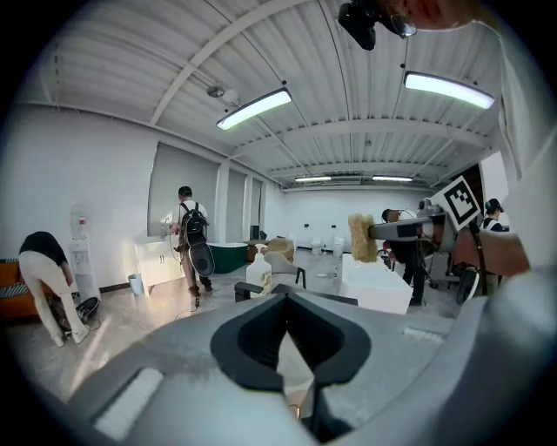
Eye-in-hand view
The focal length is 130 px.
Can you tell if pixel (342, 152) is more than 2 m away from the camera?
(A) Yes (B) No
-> A
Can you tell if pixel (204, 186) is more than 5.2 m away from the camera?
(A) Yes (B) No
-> B
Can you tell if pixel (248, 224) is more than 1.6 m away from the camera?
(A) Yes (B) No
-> A
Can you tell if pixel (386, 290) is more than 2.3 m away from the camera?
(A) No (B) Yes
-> A
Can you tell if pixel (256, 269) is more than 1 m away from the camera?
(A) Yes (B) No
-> B
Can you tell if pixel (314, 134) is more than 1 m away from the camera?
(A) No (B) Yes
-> B
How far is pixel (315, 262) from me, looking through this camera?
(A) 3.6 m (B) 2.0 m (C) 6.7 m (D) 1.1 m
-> A
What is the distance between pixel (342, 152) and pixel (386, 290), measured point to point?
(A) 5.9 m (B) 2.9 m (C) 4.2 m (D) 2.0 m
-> B
